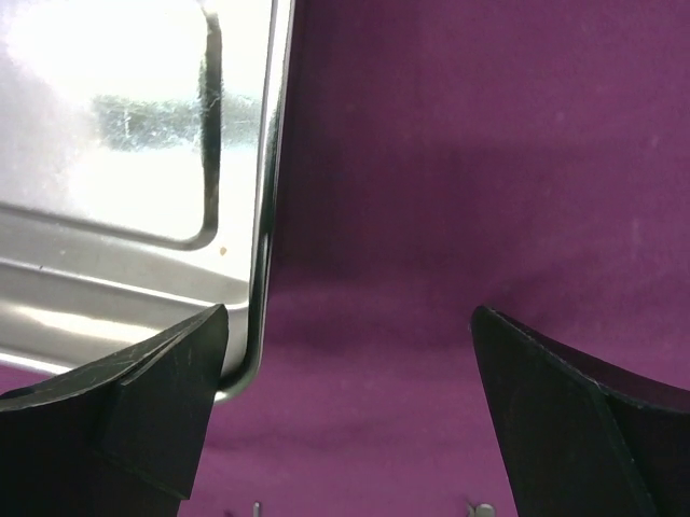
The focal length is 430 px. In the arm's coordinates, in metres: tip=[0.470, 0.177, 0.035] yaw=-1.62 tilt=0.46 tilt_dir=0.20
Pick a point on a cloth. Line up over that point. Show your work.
Cloth: pixel (485, 151)
Where the gripper would land: (355, 293)
Error right in the picture: about 0.042 m
Error up in the picture: about 0.055 m
Picture right, in the arm's axes = (cos(yaw), sin(yaw)) = (cos(-1.62), sin(-1.62)) = (-0.049, -0.999)
Picture up, in the arm's axes = (-sin(yaw), cos(yaw)) = (0.999, -0.049)
Move = error right * picture right + error up * picture up = 0.042 * (-0.049, -0.999) + 0.055 * (0.999, -0.049) = (0.053, -0.045) m
New position = tip + move = (0.470, 0.177) + (0.053, -0.045) = (0.523, 0.132) m
Distance to move = sqrt(0.053^2 + (-0.045)^2) = 0.070 m
Lined up to begin with (within 0.02 m)? 0.070 >= 0.02, so no
